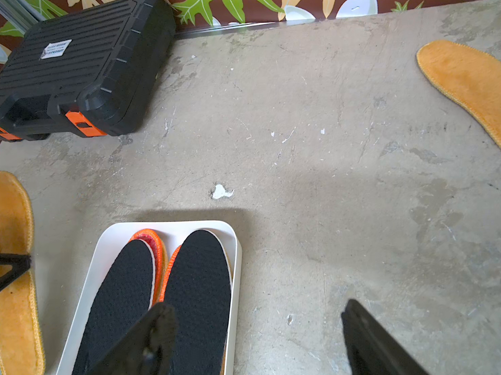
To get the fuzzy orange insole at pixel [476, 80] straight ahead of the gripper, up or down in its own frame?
up
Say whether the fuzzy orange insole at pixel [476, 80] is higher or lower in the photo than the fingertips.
Higher
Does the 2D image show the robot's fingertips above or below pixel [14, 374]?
Above
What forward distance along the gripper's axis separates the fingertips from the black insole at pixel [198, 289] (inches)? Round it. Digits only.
4
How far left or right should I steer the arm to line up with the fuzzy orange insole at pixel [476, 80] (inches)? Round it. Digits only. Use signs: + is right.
+11
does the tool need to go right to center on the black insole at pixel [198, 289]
No
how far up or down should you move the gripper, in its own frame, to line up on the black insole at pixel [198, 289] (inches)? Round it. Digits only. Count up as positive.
-4
